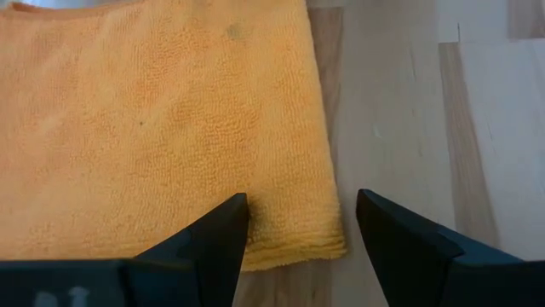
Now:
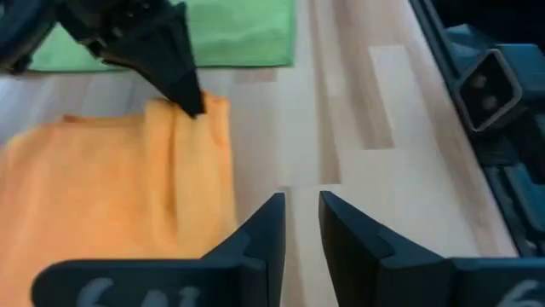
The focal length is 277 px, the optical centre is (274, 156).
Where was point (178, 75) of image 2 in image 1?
moved
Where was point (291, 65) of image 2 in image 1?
out of view
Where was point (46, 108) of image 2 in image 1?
out of view
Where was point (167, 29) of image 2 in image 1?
moved
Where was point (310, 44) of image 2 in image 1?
out of view
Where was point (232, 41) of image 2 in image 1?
out of view
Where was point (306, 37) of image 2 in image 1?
out of view
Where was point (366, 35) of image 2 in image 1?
out of view
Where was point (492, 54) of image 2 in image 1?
out of view
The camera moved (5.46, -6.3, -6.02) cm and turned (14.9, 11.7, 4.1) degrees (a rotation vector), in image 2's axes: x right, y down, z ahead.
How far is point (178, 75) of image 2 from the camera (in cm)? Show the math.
Match in image 1: it moved, so can't triangulate
Depth ≈ 19.5 cm
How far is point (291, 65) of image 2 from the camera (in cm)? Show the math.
Match in image 1: out of view, so can't triangulate
Depth ≈ 25.1 cm
